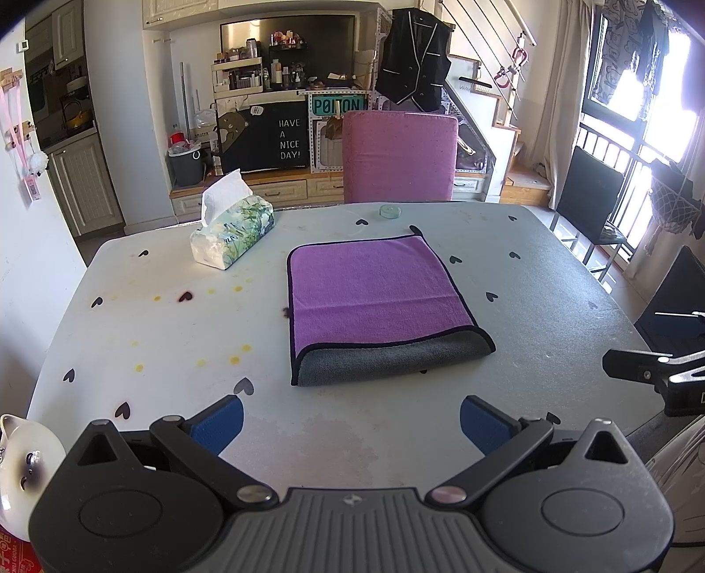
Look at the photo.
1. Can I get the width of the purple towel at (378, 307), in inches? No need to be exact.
Approximately 11 in.
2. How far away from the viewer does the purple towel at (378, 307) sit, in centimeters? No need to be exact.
About 53 cm.
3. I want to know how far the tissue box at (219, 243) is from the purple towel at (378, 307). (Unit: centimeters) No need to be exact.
Around 30 cm.
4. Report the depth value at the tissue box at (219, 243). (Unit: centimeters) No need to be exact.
55 cm, roughly.
